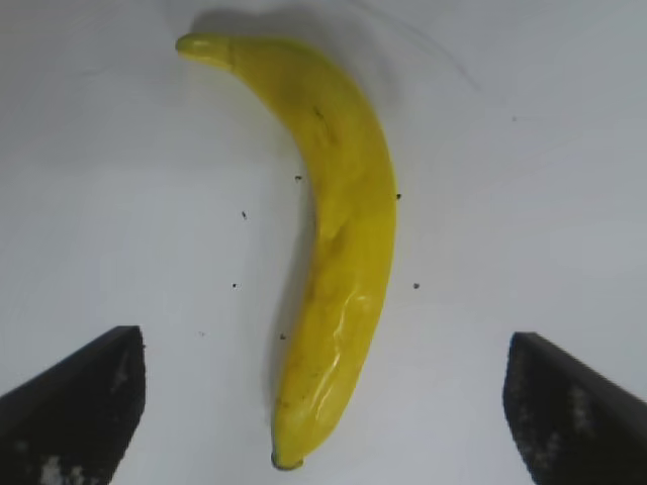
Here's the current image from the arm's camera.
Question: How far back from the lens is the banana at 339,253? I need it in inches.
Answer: Roughly 8.2 in

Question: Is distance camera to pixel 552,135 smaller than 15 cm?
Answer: No

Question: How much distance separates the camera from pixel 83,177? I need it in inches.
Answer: Roughly 9.1 in

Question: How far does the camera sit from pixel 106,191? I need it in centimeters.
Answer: Roughly 23.2 cm

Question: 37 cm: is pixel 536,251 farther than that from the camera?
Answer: No

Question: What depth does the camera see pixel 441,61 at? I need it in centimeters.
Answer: Roughly 23.7 cm

